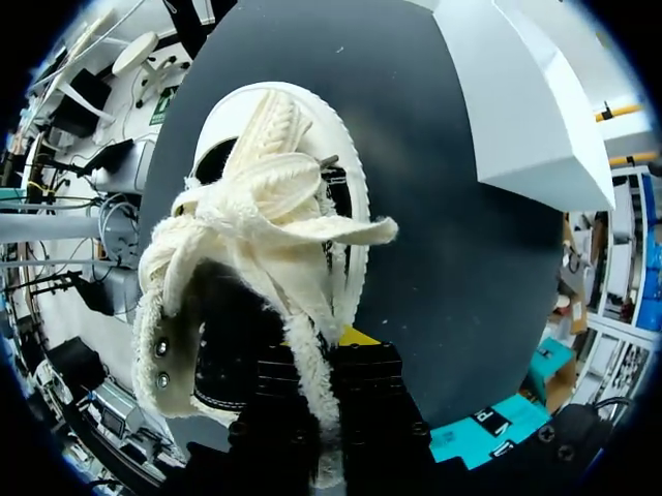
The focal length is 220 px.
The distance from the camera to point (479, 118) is 192 millimetres.
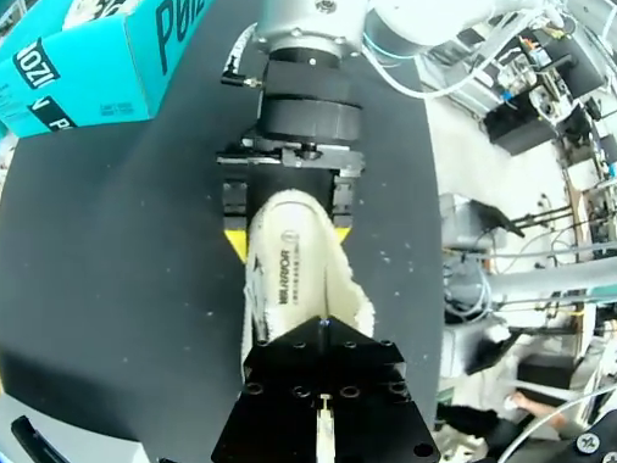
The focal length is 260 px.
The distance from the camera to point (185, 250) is 239 millimetres.
